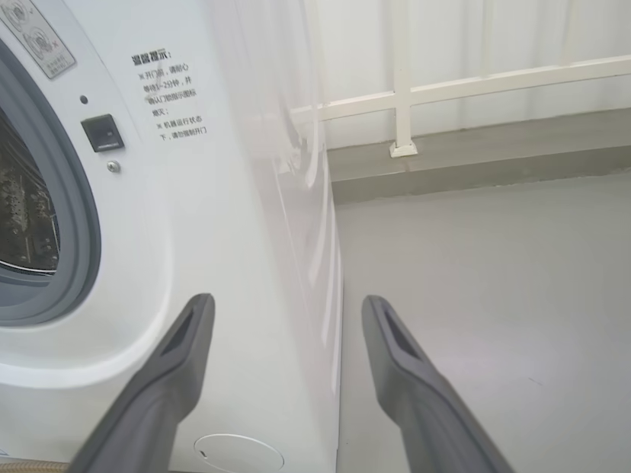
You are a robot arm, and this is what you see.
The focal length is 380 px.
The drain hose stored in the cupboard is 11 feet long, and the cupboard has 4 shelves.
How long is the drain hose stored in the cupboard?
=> 11 feet
What's the distance between point <37, 445> and the white railing at <513, 77> in mm?
=> 1290
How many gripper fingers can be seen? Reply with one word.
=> Two
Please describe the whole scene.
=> A white front-loading washing machine with Chinese text on its front stands on the left, and part of its round opening is in view. To the right is a plain grey floor with a raised ledge and a white railing behind it. Two dark grey gripper fingers reach in from the bottom.
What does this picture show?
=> A gripper with two grey fingers is in front of a white front-loading washing machine, with a grey floor and a white railing beside it.
